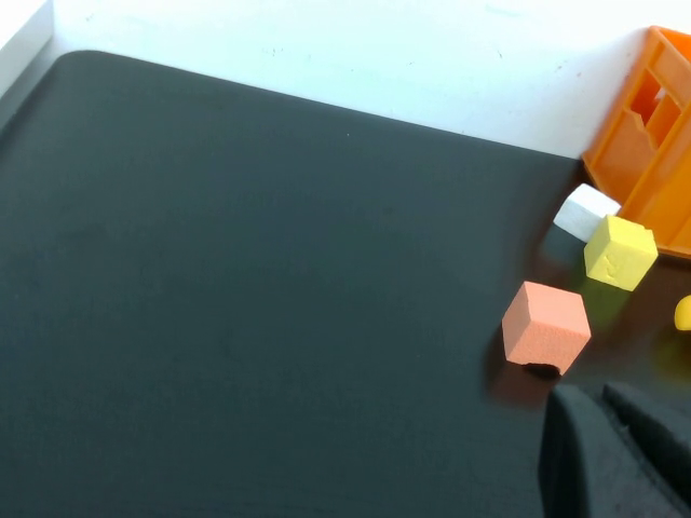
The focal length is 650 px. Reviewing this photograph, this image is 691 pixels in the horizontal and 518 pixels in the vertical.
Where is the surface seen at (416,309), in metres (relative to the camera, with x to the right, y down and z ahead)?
(0.047, 0.026, 0.411)

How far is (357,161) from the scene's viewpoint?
1.737 feet

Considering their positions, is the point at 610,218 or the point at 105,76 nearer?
the point at 610,218

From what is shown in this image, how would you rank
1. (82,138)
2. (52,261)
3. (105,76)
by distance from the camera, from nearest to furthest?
(52,261)
(82,138)
(105,76)

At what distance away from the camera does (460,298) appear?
43.1 cm

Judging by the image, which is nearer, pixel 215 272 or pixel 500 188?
pixel 215 272

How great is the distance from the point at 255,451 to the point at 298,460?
0.068 feet

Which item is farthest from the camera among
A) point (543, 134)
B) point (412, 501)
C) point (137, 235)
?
point (543, 134)

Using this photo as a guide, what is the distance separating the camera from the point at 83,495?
0.896ft

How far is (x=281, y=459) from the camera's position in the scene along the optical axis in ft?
1.011

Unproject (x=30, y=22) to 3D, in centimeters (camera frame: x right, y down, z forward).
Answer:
(-23.1, -18.3, 49.0)

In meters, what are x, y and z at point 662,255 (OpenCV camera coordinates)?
(0.263, -0.010, 0.538)

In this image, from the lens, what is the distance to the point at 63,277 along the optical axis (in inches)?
14.12

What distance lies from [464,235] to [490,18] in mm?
194

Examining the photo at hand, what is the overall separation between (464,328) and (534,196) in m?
0.199

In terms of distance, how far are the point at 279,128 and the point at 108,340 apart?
26.1 cm

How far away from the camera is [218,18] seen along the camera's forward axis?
1.774 ft

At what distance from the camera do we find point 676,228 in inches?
20.45

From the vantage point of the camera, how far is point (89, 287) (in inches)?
14.09

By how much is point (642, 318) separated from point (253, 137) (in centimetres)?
31.9

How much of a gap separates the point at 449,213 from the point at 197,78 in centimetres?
24.8

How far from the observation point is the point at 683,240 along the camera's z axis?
52.6 cm

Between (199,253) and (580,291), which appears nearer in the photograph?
(199,253)
